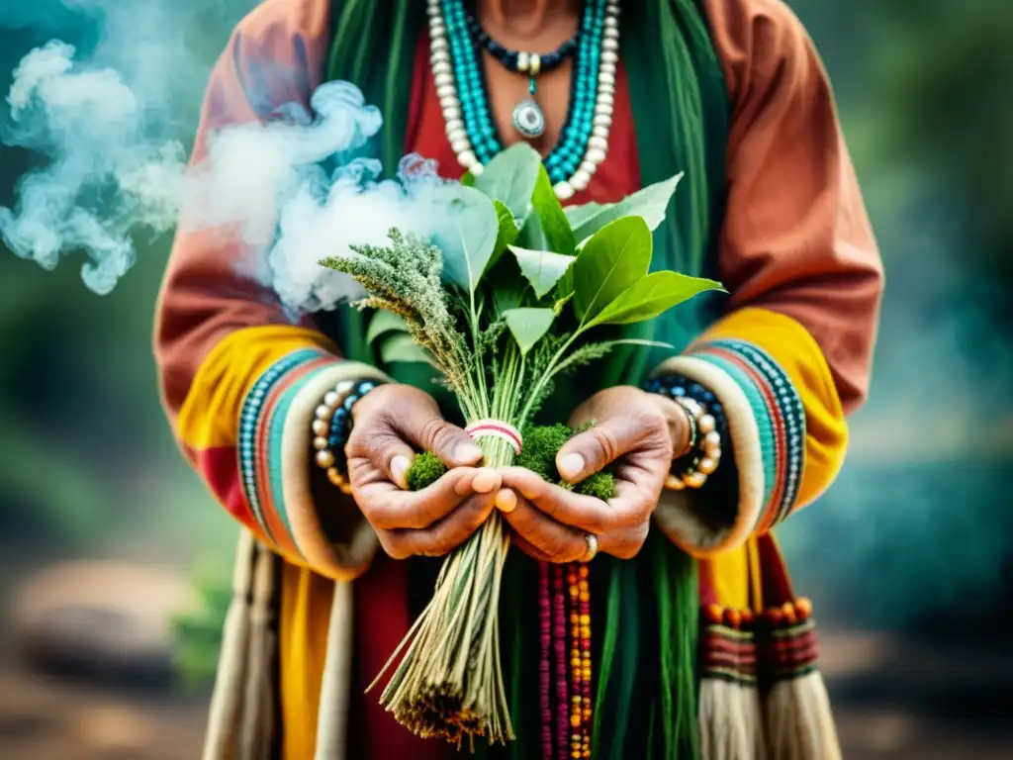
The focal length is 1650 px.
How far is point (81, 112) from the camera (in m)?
1.294
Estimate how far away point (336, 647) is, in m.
1.230
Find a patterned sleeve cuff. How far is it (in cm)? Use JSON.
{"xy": [295, 464], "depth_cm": 118.9}
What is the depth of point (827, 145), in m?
1.310
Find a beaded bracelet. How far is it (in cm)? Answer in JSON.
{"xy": [699, 431], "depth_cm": 119.9}
